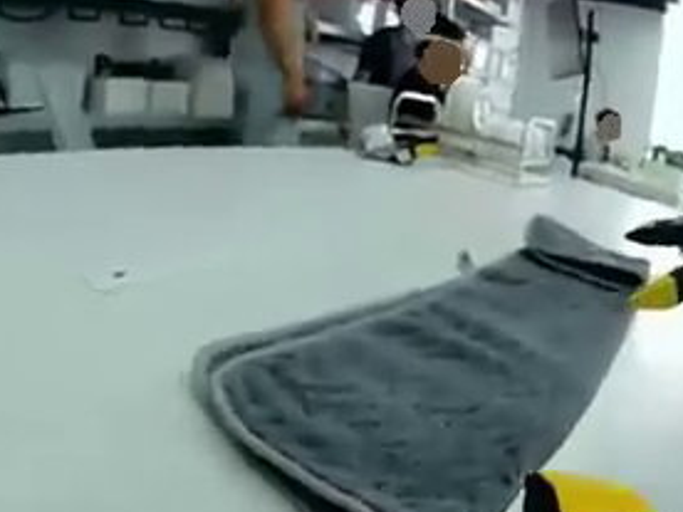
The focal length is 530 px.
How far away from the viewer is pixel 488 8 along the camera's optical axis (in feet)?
13.517

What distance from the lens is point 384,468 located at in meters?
0.216

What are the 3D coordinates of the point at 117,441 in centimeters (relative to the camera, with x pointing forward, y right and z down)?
(20.9, -9.7, 8.4)

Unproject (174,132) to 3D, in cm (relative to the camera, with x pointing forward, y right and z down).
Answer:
(270.7, -89.4, -68.0)

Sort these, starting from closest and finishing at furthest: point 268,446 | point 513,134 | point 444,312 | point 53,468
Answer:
1. point 53,468
2. point 268,446
3. point 444,312
4. point 513,134

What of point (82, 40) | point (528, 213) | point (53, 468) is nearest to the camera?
point (53, 468)

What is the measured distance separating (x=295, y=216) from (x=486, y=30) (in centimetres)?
495.9

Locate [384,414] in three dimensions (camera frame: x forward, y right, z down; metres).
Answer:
(0.256, 0.024, 0.079)

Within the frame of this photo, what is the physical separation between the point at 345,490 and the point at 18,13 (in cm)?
264.7

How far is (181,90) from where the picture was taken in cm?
246.0

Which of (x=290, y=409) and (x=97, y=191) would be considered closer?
(x=290, y=409)

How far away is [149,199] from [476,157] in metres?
0.976

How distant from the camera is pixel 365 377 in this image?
0.289 metres

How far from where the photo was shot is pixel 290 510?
0.193m

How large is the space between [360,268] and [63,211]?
32.5cm

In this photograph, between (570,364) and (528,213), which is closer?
(570,364)

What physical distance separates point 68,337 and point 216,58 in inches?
116.13

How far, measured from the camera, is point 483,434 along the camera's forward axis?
10.02 inches

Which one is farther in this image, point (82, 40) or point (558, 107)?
point (558, 107)

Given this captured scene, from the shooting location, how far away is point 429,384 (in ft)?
0.962

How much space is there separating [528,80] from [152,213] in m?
5.580

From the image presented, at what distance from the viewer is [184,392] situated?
25.7 cm

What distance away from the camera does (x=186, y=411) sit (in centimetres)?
24.2
